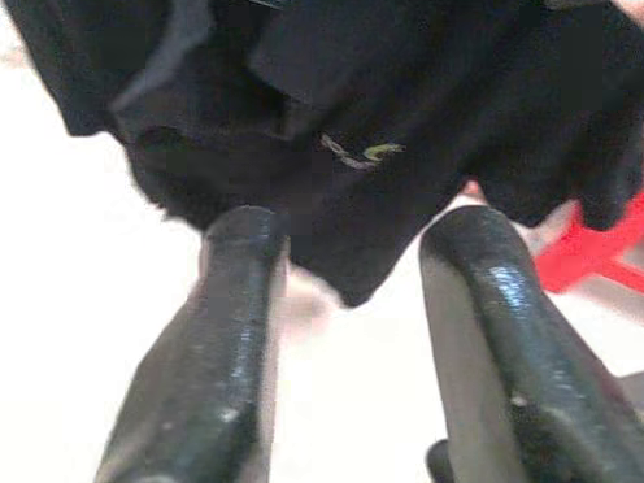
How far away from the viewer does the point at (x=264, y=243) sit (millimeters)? 85 mm.
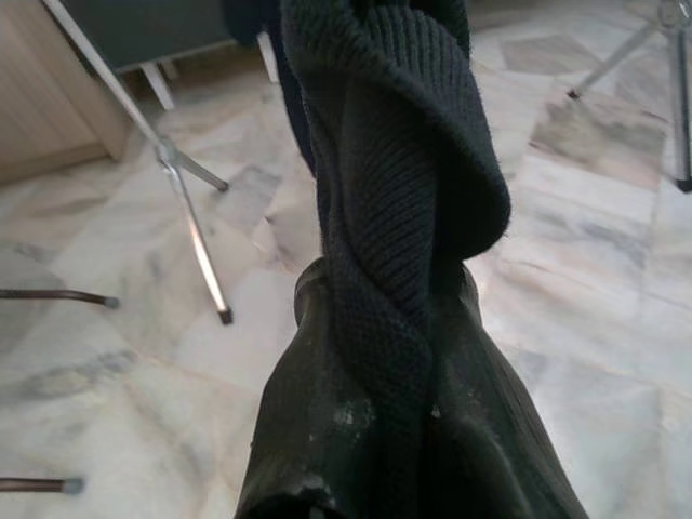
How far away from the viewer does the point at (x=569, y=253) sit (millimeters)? 887 mm.
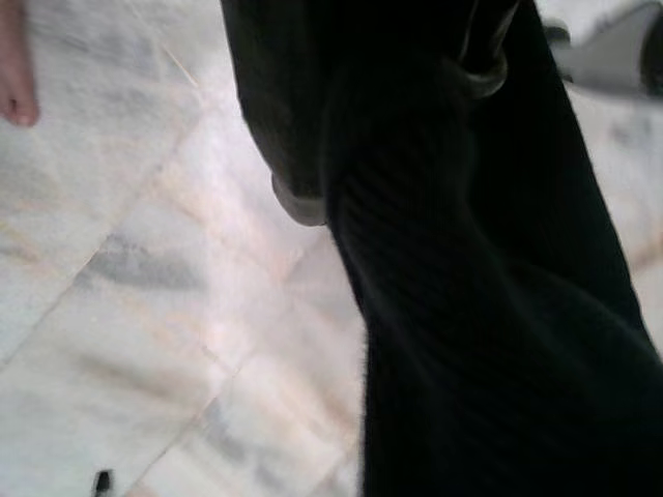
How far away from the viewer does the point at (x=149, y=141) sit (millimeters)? 626 mm.
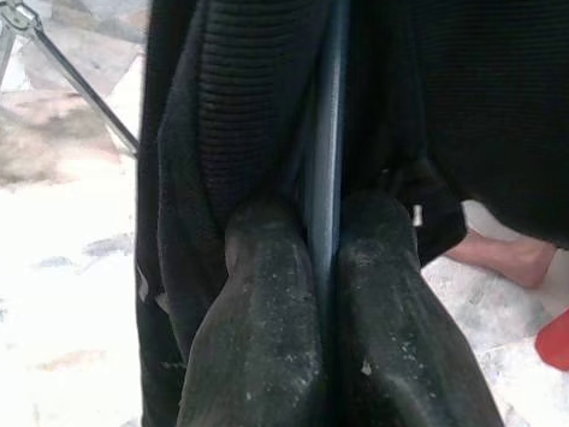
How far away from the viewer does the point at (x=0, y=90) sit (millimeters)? 1080 mm.
